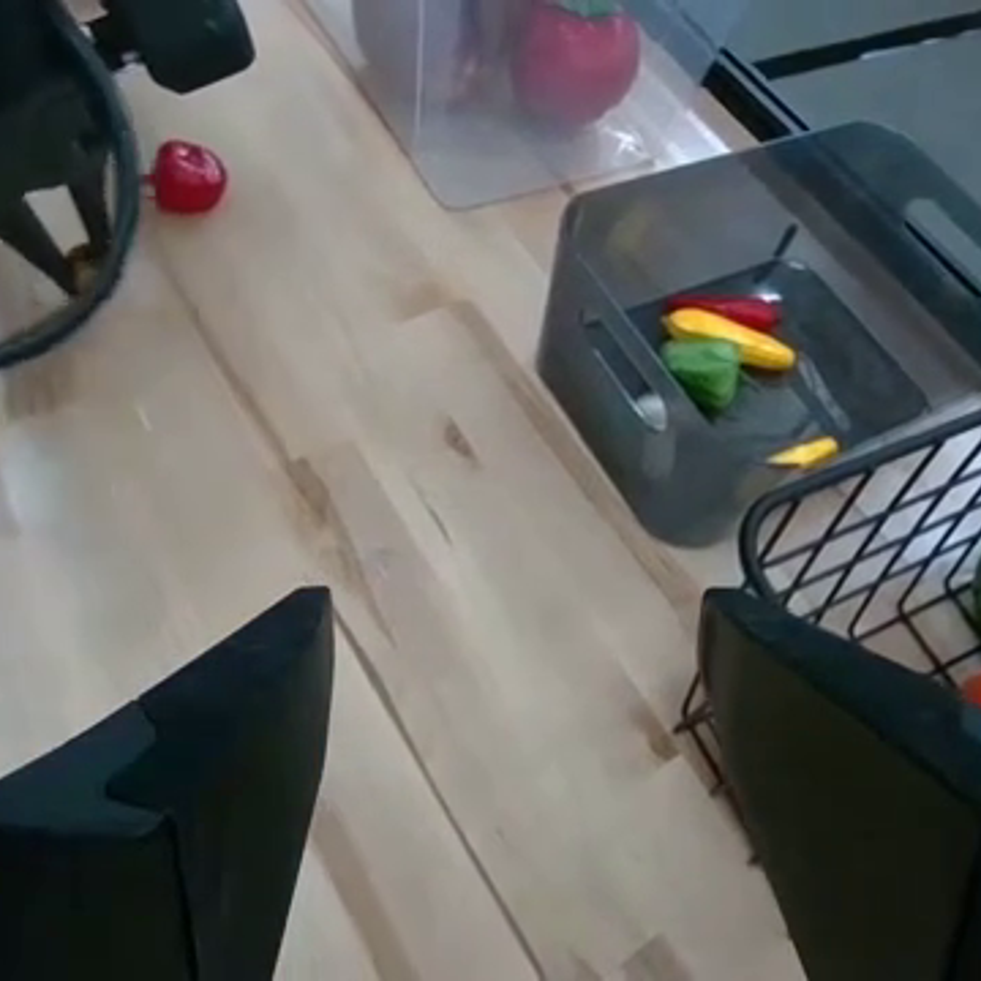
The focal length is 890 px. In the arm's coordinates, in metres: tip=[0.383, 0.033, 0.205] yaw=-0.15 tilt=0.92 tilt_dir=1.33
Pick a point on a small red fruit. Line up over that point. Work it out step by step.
Small red fruit: at (183, 175)
Where the gripper would land: (415, 881)
Offset right in the image ≈ -0.117 m
Offset up in the image ≈ 0.296 m
Image right, in the arm's axes = (cos(yaw), sin(yaw)) = (cos(-0.15), sin(-0.15)) = (0.989, -0.149)
Image up, in the arm's axes = (-sin(yaw), cos(yaw)) = (0.149, 0.989)
Move = offset right * image right + offset up * image up = -0.117 * (0.989, -0.149) + 0.296 * (0.149, 0.989) = (-0.072, 0.310) m
Goal = tip + move = (0.383, 0.033) + (-0.072, 0.310) = (0.311, 0.343) m
Length of the move = sqrt((-0.072)^2 + 0.310^2) = 0.318 m
Lined up before moving (within 0.02 m)? 0.318 >= 0.02, so no
